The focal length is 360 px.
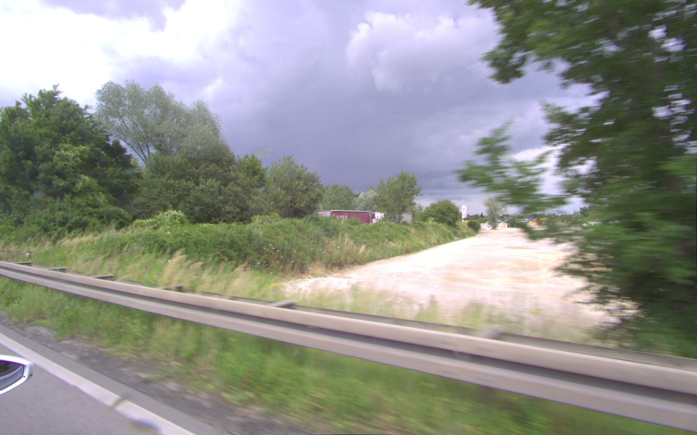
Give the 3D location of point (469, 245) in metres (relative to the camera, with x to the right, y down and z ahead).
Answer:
(16.94, 2.87, 49.99)

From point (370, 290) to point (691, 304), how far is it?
48.0ft

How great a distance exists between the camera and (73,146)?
77.4 feet

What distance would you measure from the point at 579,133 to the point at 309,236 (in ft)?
77.6

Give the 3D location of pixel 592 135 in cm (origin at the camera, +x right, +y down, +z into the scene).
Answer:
(376, -132, 550)

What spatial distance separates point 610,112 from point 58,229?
2622 cm

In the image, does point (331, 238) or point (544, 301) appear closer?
point (544, 301)

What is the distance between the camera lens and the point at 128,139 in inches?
1170

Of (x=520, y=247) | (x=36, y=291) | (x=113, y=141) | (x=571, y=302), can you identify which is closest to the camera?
(x=36, y=291)

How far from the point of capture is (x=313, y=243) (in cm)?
2646

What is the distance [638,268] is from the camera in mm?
3364

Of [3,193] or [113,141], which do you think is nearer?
[3,193]

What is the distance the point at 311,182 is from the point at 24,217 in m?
25.1

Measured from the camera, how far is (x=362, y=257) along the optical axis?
99.9ft

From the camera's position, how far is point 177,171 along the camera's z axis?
2989 centimetres

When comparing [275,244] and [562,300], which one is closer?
[562,300]

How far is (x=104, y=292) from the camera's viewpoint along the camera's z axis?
16.7 ft

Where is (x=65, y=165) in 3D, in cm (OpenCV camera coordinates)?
(-1760, -351, 2212)

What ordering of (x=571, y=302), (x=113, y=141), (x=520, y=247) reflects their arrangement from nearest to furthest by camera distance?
(x=571, y=302)
(x=113, y=141)
(x=520, y=247)

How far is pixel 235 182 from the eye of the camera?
32.1m

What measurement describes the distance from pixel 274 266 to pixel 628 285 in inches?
715

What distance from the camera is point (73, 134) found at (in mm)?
24193

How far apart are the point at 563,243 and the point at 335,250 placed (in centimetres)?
2223
